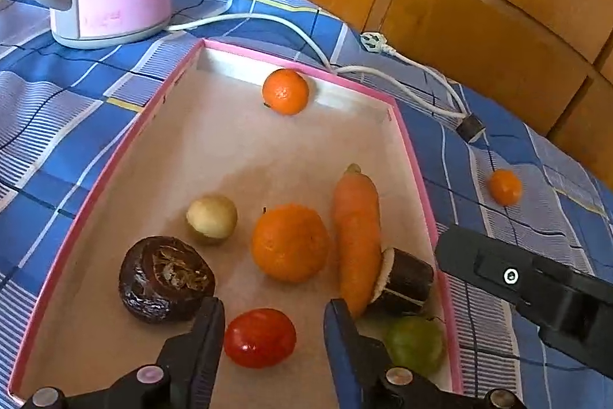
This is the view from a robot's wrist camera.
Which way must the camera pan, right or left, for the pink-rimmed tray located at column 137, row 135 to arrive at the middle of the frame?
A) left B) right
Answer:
A) left
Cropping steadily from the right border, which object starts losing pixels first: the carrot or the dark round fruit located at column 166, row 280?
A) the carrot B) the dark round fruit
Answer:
A) the carrot
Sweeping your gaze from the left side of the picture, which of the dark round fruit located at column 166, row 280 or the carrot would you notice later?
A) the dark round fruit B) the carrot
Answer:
B) the carrot
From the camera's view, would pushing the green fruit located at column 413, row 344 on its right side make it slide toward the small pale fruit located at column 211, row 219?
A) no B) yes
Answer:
B) yes
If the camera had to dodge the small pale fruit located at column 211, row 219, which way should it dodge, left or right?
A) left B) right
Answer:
B) right
